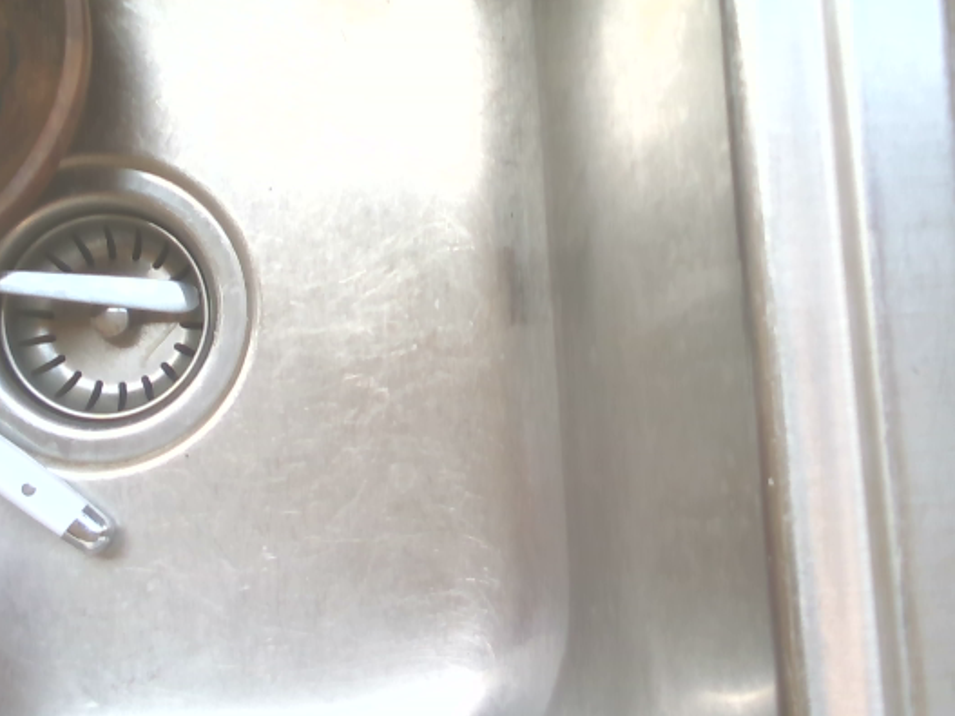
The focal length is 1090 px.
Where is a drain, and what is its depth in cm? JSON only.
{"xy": [95, 361], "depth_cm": 41.0}
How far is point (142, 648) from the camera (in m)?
0.40
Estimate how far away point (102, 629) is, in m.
0.40
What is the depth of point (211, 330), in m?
0.41
